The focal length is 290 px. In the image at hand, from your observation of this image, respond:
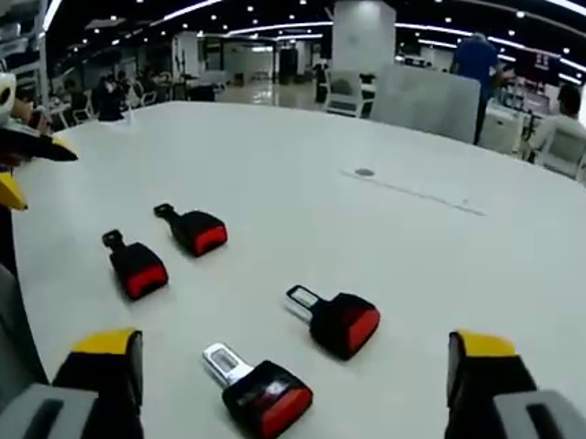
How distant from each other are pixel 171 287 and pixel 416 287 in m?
0.264

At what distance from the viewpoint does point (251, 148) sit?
28.15 inches

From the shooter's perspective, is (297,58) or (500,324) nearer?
(500,324)

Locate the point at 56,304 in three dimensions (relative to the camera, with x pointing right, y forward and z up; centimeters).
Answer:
(-26.1, 23.2, -9.8)

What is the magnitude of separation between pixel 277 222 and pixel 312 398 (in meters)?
0.262

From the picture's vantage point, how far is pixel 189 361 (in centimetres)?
20.7

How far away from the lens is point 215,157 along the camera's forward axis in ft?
2.136

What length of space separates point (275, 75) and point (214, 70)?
1403 mm

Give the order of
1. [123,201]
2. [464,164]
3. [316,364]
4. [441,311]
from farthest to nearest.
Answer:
[464,164]
[123,201]
[441,311]
[316,364]

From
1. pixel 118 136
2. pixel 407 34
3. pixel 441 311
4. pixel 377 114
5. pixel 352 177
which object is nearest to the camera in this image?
pixel 441 311

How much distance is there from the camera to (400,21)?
4.884 meters

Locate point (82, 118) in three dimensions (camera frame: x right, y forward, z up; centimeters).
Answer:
(-350.9, 368.4, 166.9)

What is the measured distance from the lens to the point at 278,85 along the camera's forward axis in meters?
5.847

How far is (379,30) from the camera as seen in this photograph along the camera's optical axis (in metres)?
4.325

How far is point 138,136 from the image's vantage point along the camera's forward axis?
2.907 ft

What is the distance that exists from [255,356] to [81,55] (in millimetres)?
7310

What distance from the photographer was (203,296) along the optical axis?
0.275m

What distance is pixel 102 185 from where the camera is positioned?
51.3cm

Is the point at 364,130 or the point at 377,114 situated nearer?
the point at 364,130

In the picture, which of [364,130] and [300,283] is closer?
[300,283]

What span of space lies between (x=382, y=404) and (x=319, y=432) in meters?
0.052

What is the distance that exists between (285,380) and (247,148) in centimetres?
62.3

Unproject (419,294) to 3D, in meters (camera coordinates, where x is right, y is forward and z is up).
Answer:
(0.135, 0.282, -0.081)
